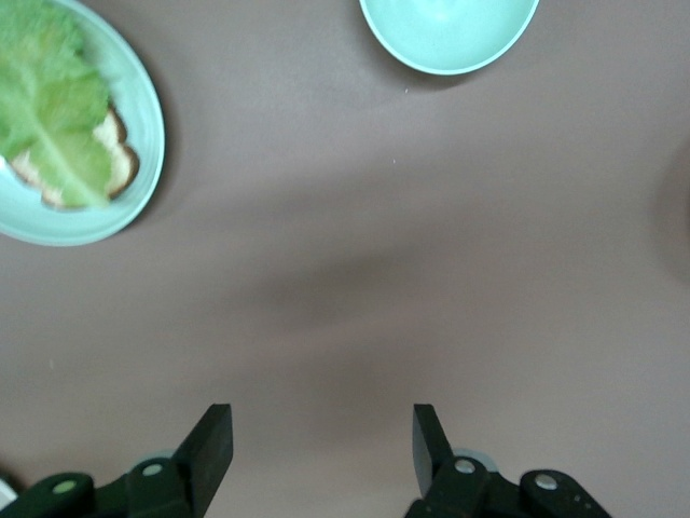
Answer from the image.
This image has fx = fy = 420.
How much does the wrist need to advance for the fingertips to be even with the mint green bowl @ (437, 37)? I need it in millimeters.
194 mm
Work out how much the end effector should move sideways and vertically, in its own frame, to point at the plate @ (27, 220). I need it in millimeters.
275 mm left, 82 mm up
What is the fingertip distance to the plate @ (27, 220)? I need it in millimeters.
356 mm
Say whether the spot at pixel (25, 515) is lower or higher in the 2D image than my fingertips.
lower
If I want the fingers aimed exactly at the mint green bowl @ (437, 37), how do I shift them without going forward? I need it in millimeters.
82 mm right, 230 mm up
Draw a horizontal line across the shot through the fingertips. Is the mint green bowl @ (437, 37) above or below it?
above
